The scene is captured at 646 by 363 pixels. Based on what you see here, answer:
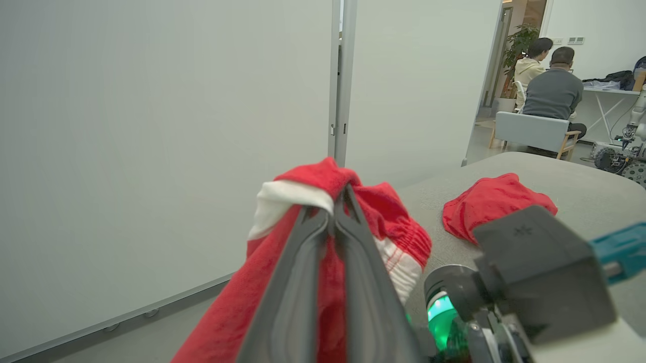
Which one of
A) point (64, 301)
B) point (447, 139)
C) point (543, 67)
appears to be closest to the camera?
point (64, 301)

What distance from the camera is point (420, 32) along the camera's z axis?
0.890 metres

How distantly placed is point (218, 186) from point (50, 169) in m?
0.315

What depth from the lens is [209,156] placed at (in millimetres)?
599

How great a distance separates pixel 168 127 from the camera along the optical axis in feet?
1.735

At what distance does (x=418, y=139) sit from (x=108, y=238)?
1.100 metres

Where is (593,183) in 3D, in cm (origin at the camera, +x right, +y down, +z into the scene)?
(87.7, 3.1, 76.3)

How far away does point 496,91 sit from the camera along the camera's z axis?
427.7 cm

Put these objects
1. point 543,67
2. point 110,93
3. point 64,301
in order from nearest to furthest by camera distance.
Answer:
point 110,93 < point 64,301 < point 543,67

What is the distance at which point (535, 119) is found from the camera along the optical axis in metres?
2.234

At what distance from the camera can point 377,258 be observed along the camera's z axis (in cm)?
6.9

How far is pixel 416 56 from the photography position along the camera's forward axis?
920mm

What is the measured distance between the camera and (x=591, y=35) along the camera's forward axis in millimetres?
2738

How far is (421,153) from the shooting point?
1149 millimetres

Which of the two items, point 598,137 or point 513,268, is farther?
point 598,137

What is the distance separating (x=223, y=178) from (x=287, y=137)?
0.207m

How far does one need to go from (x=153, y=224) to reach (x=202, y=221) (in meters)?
0.109

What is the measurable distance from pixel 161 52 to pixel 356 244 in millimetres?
584

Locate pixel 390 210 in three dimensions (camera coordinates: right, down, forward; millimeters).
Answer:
(35, 19, 128)

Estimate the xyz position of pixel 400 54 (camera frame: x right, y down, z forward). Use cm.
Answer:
(27.3, -42.5, 87.4)

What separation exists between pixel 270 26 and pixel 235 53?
0.357ft

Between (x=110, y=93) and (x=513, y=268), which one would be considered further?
(x=110, y=93)

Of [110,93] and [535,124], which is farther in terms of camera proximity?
[535,124]
